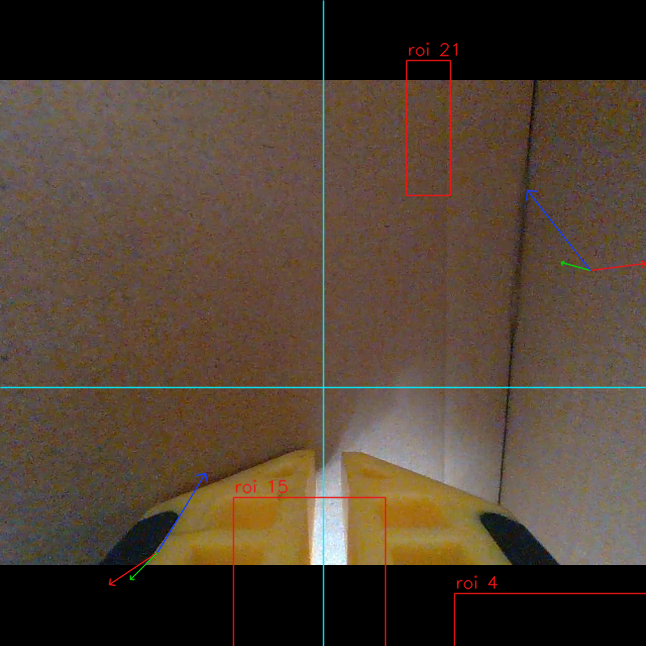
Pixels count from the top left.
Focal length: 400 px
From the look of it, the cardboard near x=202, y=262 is 2.7 in from the camera.
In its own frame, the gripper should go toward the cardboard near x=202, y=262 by 0.9 in left and 2.0 in up.
